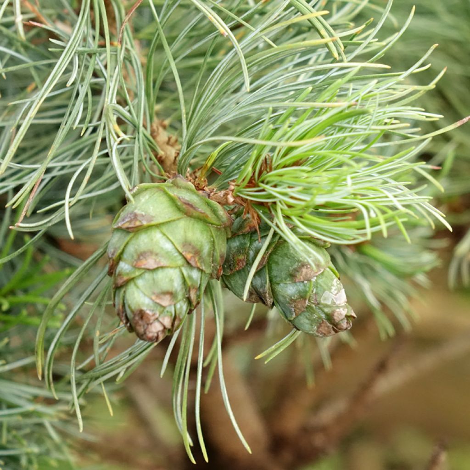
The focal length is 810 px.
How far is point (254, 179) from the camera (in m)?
0.276
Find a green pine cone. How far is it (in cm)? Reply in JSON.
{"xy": [165, 255], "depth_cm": 25.7}
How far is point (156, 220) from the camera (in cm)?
25.9
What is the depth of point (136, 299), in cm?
25.5
